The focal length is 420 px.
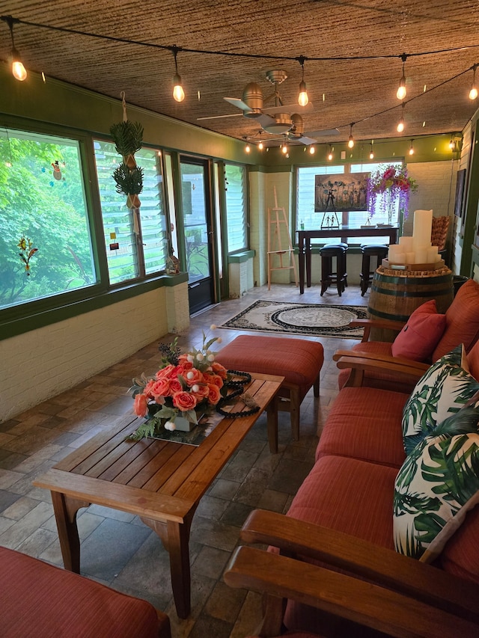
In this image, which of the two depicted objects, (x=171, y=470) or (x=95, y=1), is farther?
(x=95, y=1)

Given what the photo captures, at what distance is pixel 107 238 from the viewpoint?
13.5 ft

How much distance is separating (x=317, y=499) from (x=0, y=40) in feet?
10.1

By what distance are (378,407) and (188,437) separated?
0.92 meters

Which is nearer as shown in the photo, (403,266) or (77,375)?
(403,266)

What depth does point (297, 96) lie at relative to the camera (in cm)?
408

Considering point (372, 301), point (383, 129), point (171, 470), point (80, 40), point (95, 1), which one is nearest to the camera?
point (171, 470)

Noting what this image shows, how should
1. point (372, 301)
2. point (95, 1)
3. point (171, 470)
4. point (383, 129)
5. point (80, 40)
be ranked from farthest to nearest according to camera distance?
point (383, 129), point (372, 301), point (80, 40), point (95, 1), point (171, 470)

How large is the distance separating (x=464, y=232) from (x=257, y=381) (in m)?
3.92

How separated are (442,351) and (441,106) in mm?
3820

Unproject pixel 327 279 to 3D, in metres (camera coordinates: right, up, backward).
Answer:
(1.39, 0.63, -6.65)

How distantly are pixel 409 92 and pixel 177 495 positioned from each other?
4.23m

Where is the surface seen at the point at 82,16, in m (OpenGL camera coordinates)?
(-0.85, 1.65, -2.29)

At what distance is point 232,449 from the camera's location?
173 cm

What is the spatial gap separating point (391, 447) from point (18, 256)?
2.89 meters

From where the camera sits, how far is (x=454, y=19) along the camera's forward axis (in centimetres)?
244

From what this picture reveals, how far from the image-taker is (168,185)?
5.04 m

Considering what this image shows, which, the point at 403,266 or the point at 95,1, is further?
the point at 403,266

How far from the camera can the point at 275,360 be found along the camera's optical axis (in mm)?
2709

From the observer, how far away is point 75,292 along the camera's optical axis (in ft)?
12.1

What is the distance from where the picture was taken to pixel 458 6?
7.43 ft

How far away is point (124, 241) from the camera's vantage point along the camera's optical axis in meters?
4.36

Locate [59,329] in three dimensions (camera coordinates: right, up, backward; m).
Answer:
(-1.50, -0.09, -3.51)
